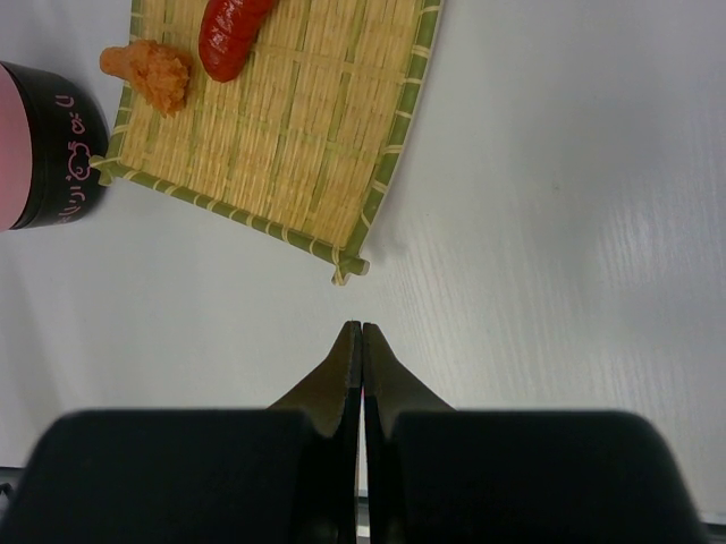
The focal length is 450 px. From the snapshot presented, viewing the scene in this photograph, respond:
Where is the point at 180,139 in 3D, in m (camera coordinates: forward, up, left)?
(0.299, 0.093, 0.126)

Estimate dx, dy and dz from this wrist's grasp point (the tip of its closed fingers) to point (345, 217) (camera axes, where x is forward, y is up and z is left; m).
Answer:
(0.100, 0.053, 0.011)

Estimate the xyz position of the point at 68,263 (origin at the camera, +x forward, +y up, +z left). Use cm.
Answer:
(39.4, 1.2, 26.8)

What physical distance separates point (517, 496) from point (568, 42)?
22.3cm

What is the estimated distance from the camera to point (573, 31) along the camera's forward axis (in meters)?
0.198

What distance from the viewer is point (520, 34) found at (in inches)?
8.13

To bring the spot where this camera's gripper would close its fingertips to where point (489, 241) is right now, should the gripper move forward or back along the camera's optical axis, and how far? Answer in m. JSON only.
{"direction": "forward", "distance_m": 0.084}

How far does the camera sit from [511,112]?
215 mm

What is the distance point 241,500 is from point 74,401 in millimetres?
508

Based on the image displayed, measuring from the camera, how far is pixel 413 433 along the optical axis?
0.035 metres

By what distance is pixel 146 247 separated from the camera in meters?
0.346

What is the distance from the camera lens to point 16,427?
0.500 metres

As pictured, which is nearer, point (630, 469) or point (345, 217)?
point (630, 469)

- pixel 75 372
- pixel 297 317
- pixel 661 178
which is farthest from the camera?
pixel 75 372

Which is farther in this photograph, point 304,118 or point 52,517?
point 304,118

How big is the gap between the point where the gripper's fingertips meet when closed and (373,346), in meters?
0.029

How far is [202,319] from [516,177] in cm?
24.3

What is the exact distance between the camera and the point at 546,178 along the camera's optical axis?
0.705 ft

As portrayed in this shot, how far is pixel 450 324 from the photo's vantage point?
251 millimetres

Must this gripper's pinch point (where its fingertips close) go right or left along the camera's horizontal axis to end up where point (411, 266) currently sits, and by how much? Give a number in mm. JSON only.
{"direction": "right", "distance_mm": 27}

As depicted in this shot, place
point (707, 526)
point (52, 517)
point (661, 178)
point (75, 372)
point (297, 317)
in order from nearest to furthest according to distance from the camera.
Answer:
point (52, 517), point (661, 178), point (707, 526), point (297, 317), point (75, 372)

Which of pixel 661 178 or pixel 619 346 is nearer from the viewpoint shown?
pixel 661 178

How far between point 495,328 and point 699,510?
5.13 inches

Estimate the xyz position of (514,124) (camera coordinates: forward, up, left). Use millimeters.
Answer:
(216, 75, -72)

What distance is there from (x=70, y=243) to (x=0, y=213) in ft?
0.313

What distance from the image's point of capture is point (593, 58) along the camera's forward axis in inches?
7.73

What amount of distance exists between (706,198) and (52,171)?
1.250ft
